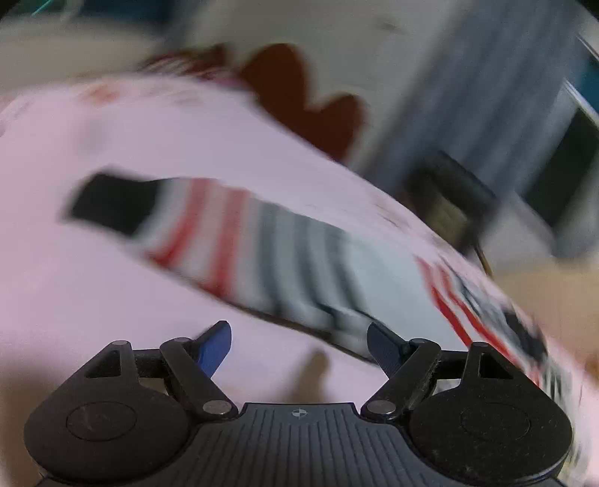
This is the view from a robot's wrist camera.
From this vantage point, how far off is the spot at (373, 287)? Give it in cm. 26 centimeters
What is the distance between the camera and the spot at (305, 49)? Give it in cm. 140 centimeters
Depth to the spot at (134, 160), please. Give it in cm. 21 centimeters
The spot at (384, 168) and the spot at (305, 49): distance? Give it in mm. 922 millimeters
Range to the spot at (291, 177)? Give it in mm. 362 millimeters
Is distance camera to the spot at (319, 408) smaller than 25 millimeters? no
